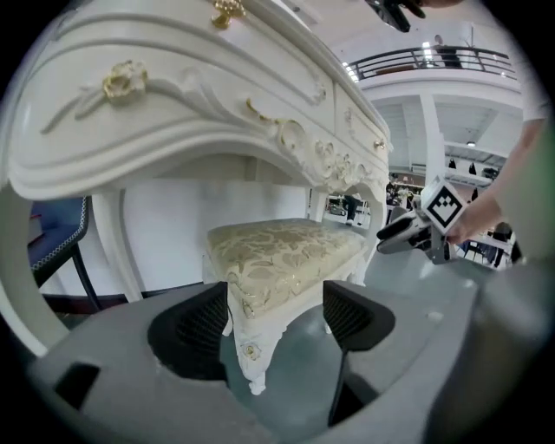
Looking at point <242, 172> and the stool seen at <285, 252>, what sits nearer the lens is the stool seen at <285, 252>.
